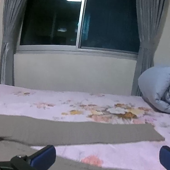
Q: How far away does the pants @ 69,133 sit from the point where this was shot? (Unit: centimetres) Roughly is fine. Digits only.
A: 53
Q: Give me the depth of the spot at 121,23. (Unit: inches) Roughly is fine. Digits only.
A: 74
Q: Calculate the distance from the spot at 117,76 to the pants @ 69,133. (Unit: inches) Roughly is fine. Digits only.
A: 57
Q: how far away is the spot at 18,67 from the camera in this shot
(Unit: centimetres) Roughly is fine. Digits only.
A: 191
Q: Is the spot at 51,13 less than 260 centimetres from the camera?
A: yes
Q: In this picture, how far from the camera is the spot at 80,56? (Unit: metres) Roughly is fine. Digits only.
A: 1.88
